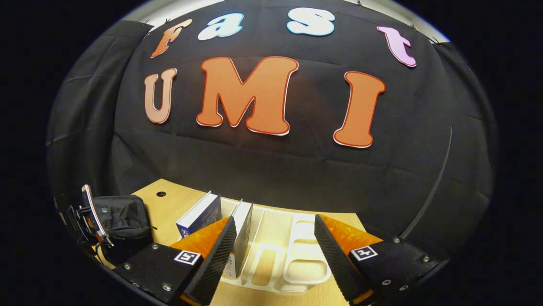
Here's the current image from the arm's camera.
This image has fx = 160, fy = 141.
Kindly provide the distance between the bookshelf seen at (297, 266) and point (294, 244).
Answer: 0.061 m
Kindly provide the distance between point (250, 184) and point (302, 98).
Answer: 0.423 m
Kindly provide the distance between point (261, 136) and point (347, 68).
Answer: 0.410 m
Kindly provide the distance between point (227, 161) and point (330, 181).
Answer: 0.412 m
